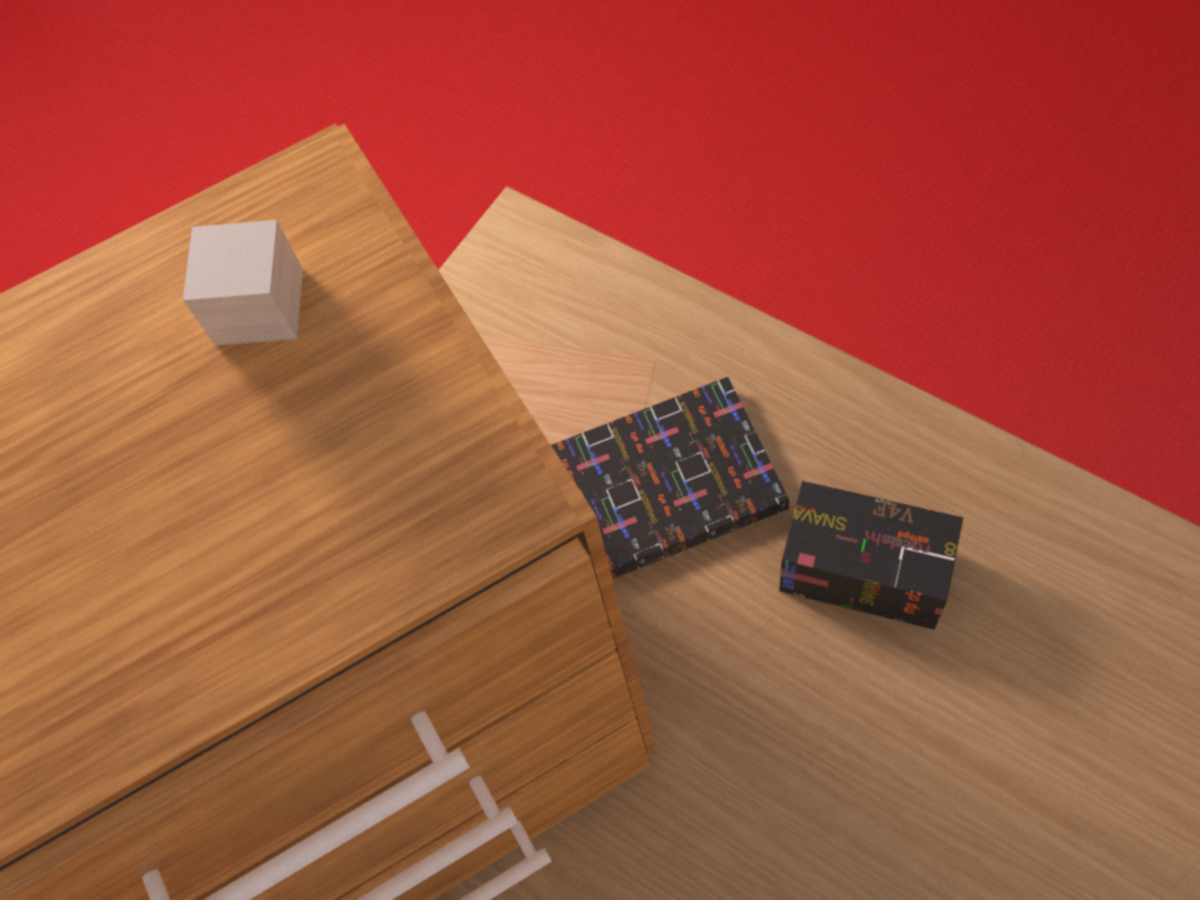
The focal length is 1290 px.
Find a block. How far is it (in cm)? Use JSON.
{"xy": [243, 282], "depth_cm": 61.0}
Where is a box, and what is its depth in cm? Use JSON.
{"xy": [870, 554], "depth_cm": 97.5}
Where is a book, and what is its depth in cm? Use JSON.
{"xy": [673, 476], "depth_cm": 107.5}
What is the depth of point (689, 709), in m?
1.008
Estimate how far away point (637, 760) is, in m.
0.946
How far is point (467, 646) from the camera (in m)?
0.596
